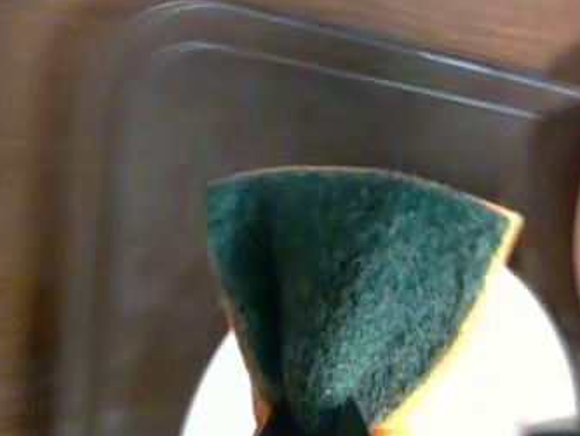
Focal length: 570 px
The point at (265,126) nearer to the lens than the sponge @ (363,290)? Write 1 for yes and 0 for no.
0
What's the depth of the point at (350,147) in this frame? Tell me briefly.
246 mm from the camera.
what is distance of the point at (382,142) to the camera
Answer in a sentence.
The camera is 253 mm from the point at (382,142).
